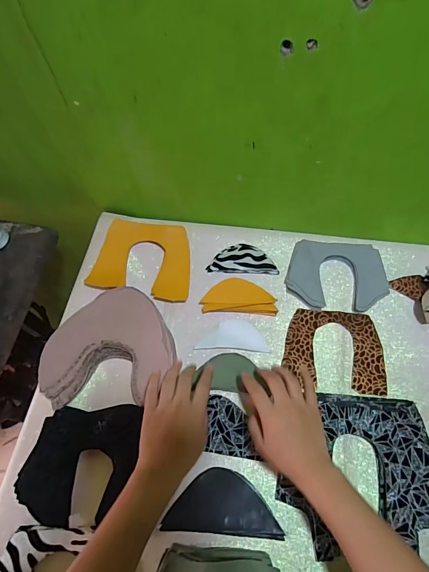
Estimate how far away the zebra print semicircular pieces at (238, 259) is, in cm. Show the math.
Edges: (206, 267), (279, 270)
True span: about 12.1 cm
Apparent span = sqrt((279 - 206)^2 + (270 - 267)^2) = 73 px
Focal length: about 350 px
Distance from the camera = focal length * true span / apparent span = 350 * 12.1 / 73 = 58.0 cm
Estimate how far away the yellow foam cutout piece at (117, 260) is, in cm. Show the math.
Edges: (84, 280), (189, 280)
True span: about 17.1 cm
Apparent span = 189 - 84 = 105 px
Distance from the camera = focal length * true span / apparent span = 350 * 17.1 / 105 = 57.0 cm
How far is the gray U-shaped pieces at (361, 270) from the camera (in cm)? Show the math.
Edges: (285, 278), (389, 286)
True span: about 16.9 cm
Apparent span = sqrt((389 - 285)^2 + (286 - 278)^2) = 104 px
Distance from the camera = focal length * true span / apparent span = 350 * 16.9 / 104 = 56.9 cm
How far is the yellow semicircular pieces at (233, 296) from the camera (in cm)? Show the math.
Edges: (200, 299), (275, 301)
True span: about 11.7 cm
Apparent span = sqrt((275 - 200)^2 + (301 - 299)^2) = 75 px
Distance from the camera = focal length * true span / apparent span = 350 * 11.7 / 75 = 54.6 cm
